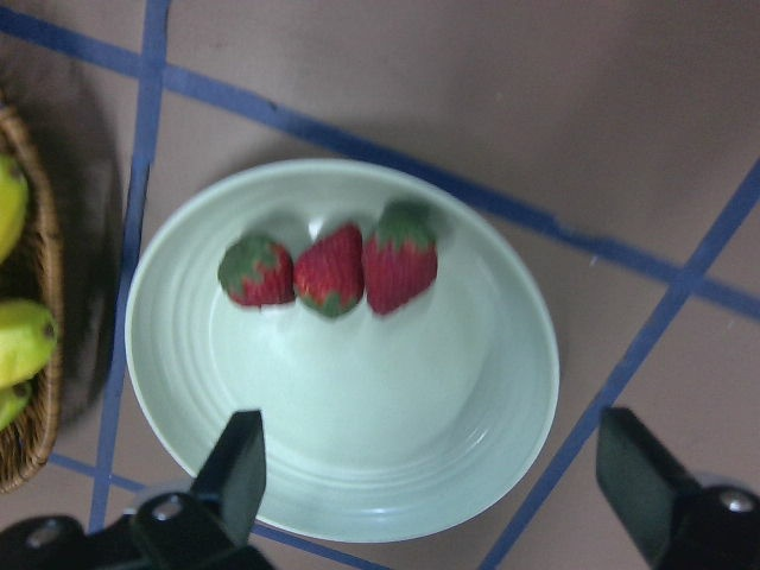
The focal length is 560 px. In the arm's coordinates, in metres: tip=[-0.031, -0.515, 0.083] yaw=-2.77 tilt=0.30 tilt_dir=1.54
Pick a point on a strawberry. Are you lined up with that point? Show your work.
Strawberry: pixel (328, 278)
Where the gripper would land: (444, 276)
Error right in the picture ≈ -0.043 m
Error up in the picture ≈ 0.010 m
Picture right, in the arm's axes = (cos(yaw), sin(yaw)) = (cos(-2.77), sin(-2.77)) = (-0.932, -0.363)
Picture up, in the arm's axes = (-sin(yaw), cos(yaw)) = (0.363, -0.932)
Move = error right × picture right + error up × picture up = -0.043 × (-0.932, -0.363) + 0.010 × (0.363, -0.932) = (0.044, 0.006) m
Target = tip + move = (-0.031, -0.515) + (0.044, 0.006) = (0.013, -0.509) m
Length of the move = √(0.044² + 0.006²) = 0.044 m
Lined up (within 0.02 m)? 0.044 ≥ 0.02, so no
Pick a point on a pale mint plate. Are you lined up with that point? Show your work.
Pale mint plate: pixel (410, 416)
Where the gripper would land: (444, 276)
Error right in the picture ≈ -0.015 m
Error up in the picture ≈ -0.078 m
Picture right, in the arm's axes = (cos(yaw), sin(yaw)) = (cos(-2.77), sin(-2.77)) = (-0.932, -0.363)
Picture up, in the arm's axes = (-sin(yaw), cos(yaw)) = (0.363, -0.932)
Move = error right × picture right + error up × picture up = -0.015 × (-0.932, -0.363) + (-0.078) × (0.363, -0.932) = (-0.014, 0.078) m
Target = tip + move = (-0.031, -0.515) + (-0.014, 0.078) = (-0.045, -0.437) m
Length of the move = √((-0.014)² + 0.078²) = 0.079 m
Lined up (within 0.02 m)? 0.079 ≥ 0.02, so no
